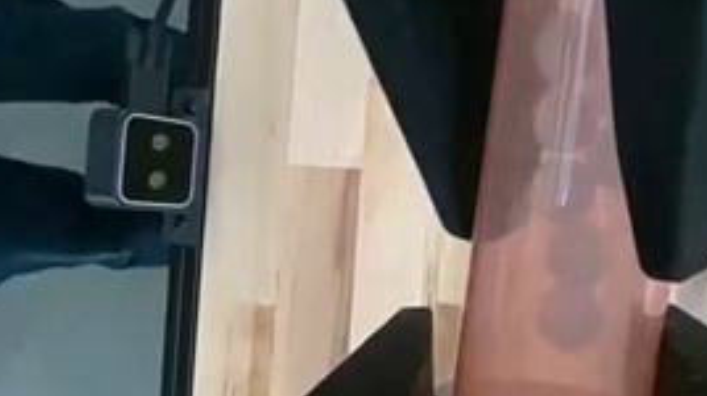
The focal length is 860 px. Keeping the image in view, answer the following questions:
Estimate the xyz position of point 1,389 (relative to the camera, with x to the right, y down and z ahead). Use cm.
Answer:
(-73.4, 40.4, 191.2)

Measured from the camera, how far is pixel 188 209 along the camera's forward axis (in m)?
0.437

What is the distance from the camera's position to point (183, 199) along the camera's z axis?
43.3cm

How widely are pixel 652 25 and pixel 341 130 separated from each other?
13.16 inches

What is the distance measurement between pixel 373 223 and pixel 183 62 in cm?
13.6

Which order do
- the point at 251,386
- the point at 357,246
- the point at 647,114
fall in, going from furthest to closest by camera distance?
the point at 251,386 > the point at 357,246 > the point at 647,114

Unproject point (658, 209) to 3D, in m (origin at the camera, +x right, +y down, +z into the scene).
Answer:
(0.028, 0.001, 0.076)

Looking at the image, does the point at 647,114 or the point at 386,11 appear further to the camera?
the point at 386,11

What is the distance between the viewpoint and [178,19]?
1.491 ft

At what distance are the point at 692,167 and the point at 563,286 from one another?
20mm

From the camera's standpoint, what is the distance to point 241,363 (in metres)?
0.428

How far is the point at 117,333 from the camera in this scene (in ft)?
5.590

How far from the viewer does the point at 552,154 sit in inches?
3.32

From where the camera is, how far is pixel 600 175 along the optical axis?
8.3 cm

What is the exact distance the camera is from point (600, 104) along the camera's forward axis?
0.082m

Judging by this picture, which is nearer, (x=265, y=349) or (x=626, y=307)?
(x=626, y=307)

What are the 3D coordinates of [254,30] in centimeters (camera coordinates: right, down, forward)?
(-4.7, -8.3, 43.2)

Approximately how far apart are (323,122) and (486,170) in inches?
12.49

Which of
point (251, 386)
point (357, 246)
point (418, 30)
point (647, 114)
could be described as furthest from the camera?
point (251, 386)

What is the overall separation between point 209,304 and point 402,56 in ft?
1.190

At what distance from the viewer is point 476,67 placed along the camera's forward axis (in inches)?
3.70

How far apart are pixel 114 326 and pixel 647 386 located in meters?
1.705
